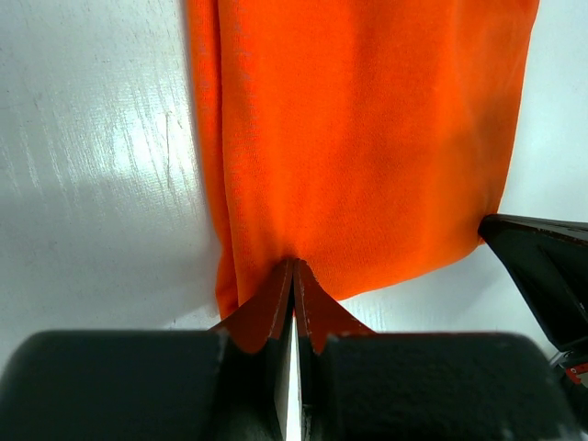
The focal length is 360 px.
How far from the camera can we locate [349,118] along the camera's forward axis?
0.477ft

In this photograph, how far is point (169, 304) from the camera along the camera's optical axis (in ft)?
0.412

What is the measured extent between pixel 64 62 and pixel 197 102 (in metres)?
0.037

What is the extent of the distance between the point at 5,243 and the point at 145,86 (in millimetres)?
58

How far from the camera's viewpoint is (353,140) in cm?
14.9

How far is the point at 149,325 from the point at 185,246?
30 mm

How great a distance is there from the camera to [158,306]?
4.86 inches

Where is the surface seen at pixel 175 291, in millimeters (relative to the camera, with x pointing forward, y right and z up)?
(126, -42, -23)

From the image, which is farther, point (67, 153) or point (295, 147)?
point (295, 147)

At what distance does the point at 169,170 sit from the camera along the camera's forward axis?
117 mm

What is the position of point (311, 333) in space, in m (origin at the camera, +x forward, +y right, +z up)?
(0.076, 0.003, -0.023)

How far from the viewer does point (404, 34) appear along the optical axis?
14.3 cm

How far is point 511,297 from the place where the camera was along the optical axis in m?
0.279

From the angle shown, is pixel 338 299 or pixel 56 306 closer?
pixel 56 306

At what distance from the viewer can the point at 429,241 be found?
18.6 cm

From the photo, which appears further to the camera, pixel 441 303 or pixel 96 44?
pixel 441 303

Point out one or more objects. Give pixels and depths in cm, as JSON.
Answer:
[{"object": "cloth", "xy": [367, 138], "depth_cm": 15.2}]

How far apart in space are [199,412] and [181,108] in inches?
4.07
